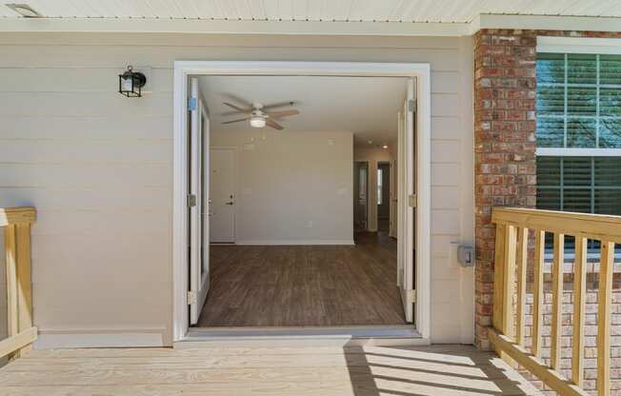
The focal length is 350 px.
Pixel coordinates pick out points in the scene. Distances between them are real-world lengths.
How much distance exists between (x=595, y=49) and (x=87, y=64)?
386cm

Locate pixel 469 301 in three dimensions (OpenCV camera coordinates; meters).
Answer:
(1.20, 0.78, 2.66)

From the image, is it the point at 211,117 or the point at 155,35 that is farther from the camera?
the point at 211,117

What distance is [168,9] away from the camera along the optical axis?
2.39 m

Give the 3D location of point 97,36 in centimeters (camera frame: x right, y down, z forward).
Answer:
(-156, -118, 258)

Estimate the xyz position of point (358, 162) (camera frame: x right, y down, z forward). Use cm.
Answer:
(141, -105, 1033)

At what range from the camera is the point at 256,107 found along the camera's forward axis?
5.46 meters

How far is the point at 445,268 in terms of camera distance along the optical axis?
8.79 ft

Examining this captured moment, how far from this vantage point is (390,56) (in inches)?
105

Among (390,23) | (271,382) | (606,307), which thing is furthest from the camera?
(390,23)

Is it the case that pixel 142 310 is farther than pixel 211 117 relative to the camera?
No

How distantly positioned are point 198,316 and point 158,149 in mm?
1386

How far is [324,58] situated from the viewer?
2643 mm

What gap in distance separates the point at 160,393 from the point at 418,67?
276 centimetres

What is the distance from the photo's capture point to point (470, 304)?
2.66 meters

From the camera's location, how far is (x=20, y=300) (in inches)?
97.3

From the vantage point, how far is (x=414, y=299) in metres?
2.80

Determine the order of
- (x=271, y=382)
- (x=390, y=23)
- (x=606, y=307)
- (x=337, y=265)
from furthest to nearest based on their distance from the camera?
1. (x=337, y=265)
2. (x=390, y=23)
3. (x=271, y=382)
4. (x=606, y=307)

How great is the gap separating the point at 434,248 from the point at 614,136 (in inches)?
68.5

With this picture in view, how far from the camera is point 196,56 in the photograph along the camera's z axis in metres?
2.61

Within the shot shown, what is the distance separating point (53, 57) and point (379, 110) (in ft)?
15.2

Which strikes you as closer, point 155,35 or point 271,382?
point 271,382

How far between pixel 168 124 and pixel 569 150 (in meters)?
3.10
